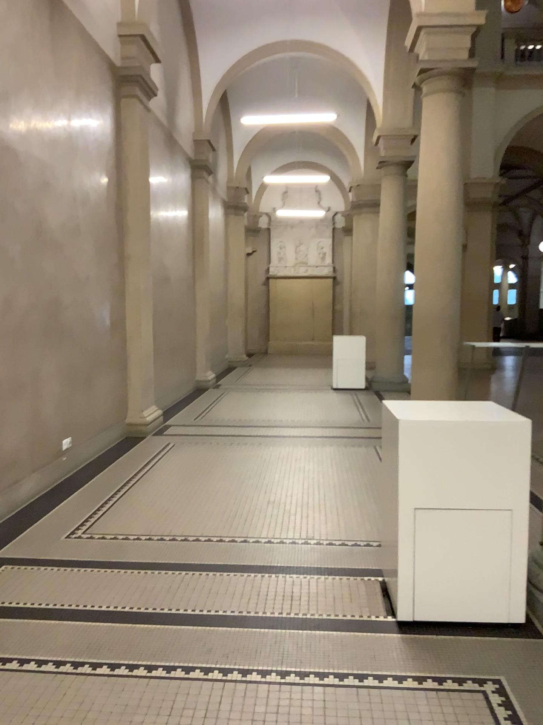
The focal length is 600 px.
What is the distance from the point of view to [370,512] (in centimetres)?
439

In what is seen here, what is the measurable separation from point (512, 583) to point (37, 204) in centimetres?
422

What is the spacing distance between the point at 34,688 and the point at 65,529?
1.81m

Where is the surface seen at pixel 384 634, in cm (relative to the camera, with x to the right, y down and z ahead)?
(51, 126, 278)

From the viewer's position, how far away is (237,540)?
391cm

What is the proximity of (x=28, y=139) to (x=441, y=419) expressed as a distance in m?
3.78

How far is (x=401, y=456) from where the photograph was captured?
282 cm

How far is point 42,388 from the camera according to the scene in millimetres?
4902

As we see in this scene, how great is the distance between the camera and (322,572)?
345cm

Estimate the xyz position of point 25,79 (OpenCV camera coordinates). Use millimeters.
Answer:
(-1872, -2126, 4582)

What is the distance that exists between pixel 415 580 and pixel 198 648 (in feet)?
3.46

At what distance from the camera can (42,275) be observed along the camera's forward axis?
16.0 feet

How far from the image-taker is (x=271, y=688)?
240 cm

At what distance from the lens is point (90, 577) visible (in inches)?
133

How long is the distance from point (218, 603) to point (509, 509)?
151cm

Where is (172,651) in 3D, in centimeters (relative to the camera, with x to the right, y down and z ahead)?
(-44, 127, 265)

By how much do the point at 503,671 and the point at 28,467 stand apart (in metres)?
3.64

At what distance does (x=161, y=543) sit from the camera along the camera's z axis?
3.88 m
